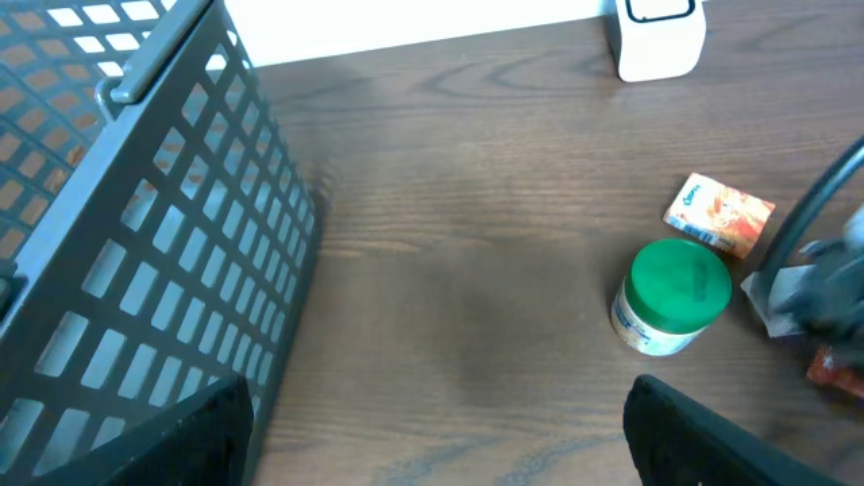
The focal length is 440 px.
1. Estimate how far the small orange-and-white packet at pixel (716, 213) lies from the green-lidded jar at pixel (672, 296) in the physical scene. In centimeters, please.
Around 13.5 centimeters, point to point.
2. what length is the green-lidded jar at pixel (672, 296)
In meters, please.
I make the green-lidded jar at pixel (672, 296) about 0.095 meters.
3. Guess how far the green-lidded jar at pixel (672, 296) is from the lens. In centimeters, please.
Its depth is about 30.5 centimeters.
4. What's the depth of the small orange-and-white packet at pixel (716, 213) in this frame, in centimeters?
Looks like 38.9 centimeters.
